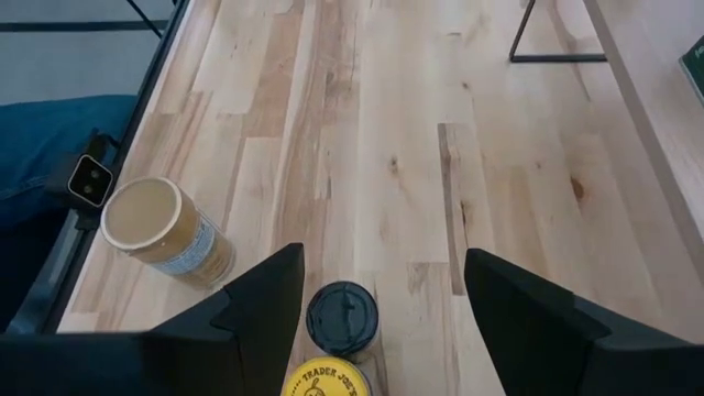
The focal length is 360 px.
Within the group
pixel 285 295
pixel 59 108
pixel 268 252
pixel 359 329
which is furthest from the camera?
pixel 59 108

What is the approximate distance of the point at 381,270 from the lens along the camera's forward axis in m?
0.335

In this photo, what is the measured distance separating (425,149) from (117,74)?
1668mm

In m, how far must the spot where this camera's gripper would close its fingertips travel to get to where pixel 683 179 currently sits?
0.200

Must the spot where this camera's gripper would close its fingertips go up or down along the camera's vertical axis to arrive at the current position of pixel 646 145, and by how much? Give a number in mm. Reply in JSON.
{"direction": "up", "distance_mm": 53}

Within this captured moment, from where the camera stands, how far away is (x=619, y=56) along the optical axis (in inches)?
9.74

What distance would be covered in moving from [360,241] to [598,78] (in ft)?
1.166

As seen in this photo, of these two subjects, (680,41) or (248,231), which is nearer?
(680,41)

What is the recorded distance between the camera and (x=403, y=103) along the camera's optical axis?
42.8 cm

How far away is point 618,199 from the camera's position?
1.159 ft

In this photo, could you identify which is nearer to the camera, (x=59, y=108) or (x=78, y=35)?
(x=59, y=108)

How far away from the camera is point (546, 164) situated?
37.7cm

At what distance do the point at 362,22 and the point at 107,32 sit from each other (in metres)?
1.759

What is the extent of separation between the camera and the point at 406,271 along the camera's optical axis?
0.334 meters

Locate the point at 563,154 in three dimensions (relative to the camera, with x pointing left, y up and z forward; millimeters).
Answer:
(-226, 49, 382)

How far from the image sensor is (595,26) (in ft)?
0.899

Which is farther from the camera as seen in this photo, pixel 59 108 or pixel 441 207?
pixel 59 108

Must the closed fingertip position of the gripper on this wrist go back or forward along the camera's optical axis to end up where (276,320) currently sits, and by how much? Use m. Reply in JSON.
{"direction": "back", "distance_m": 0.032}

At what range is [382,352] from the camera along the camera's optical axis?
0.990ft

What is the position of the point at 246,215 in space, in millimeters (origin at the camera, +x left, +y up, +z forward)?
(112, -16, 372)

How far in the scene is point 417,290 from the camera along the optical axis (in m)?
0.324

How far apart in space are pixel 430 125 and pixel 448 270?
0.558 ft

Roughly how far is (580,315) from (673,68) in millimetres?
268

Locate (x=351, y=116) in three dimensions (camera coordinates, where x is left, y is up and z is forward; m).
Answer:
(0.003, 0.100, 0.425)

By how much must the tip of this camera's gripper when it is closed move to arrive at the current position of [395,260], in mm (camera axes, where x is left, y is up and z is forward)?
(-29, -38, 230)

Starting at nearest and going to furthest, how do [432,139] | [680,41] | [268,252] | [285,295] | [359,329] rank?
[285,295], [359,329], [680,41], [268,252], [432,139]

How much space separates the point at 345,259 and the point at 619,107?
1.179 ft
